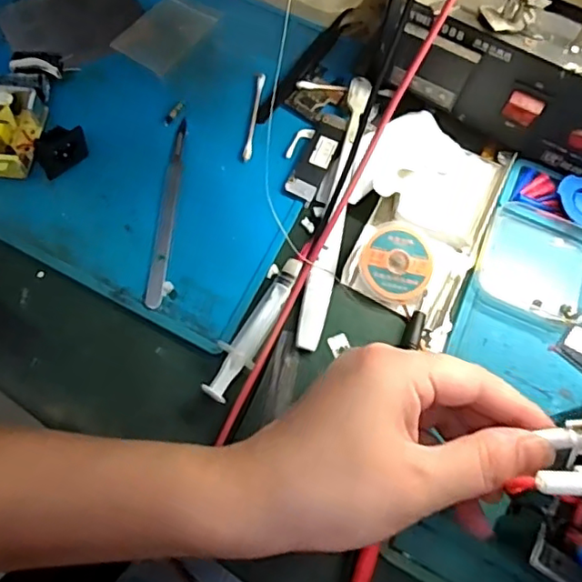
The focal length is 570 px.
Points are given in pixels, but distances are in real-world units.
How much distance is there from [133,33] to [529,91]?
0.270 metres

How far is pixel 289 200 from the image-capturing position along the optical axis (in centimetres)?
34.8

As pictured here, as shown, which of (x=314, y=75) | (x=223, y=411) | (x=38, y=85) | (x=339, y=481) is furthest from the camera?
(x=314, y=75)

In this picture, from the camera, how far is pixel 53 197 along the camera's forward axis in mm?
337

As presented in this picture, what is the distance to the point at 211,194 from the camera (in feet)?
1.140

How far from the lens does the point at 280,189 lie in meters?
0.348

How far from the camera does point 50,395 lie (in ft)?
1.002

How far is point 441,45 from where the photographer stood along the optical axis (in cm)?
31.8

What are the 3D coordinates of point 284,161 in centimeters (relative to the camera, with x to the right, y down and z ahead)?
(-0.5, -8.5, 35.6)

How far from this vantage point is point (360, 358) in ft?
0.829

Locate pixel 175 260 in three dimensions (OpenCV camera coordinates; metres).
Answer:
(-0.069, -0.020, 0.331)

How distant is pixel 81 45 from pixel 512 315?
332 millimetres

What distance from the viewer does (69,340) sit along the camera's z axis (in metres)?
0.317

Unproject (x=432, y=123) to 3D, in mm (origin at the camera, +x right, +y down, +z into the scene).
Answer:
(93, -112, 365)

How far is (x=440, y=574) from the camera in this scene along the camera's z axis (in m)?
0.298

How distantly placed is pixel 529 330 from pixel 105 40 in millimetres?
336

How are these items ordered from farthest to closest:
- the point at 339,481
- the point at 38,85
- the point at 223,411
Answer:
1. the point at 38,85
2. the point at 223,411
3. the point at 339,481

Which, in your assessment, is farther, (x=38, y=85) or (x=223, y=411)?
(x=38, y=85)

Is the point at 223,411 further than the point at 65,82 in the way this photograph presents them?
No

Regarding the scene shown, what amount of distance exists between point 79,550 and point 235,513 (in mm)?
72

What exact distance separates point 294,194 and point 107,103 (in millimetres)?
142

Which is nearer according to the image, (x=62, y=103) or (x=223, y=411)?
(x=223, y=411)

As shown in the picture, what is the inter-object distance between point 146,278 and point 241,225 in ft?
0.213
